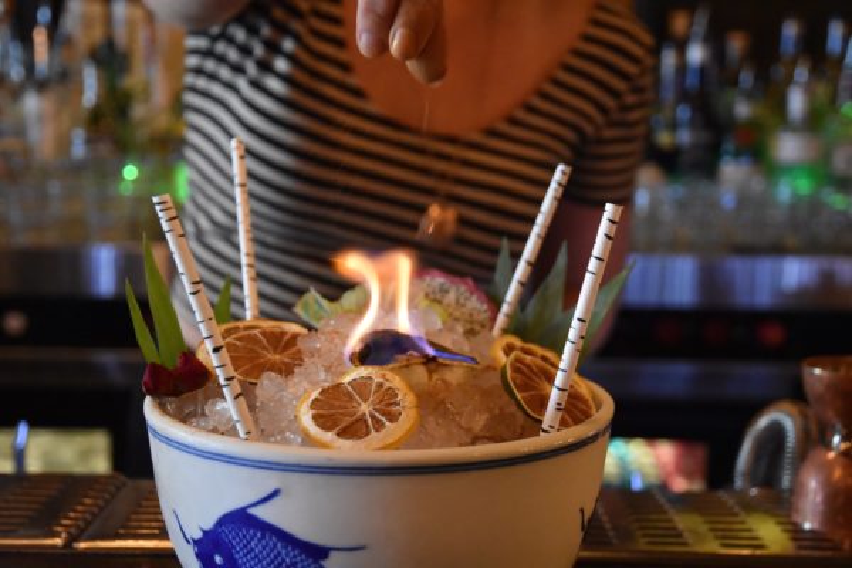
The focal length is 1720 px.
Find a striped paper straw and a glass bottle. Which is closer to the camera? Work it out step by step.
Striped paper straw: pixel (203, 313), depth ≈ 70.7 cm
Glass bottle: pixel (797, 159), depth ≈ 246.1 cm
Depths: 70.7 < 246.1
Closer to the camera: striped paper straw
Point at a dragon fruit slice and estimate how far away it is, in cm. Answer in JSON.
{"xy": [457, 300], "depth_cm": 84.7}
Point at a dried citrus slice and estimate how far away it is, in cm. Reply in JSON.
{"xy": [359, 411], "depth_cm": 71.0}
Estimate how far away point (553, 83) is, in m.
1.387
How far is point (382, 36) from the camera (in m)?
0.768
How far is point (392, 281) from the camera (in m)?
0.837
